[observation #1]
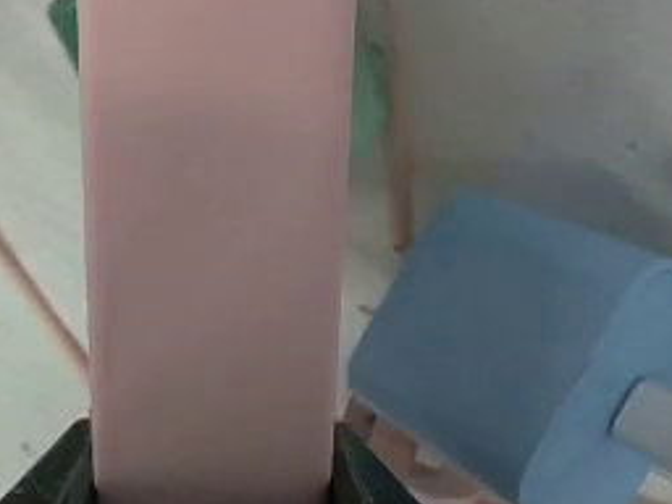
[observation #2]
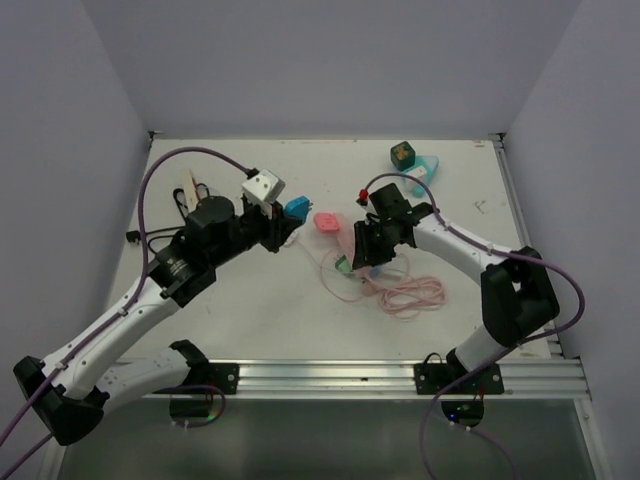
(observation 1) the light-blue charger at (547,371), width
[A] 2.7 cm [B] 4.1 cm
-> B
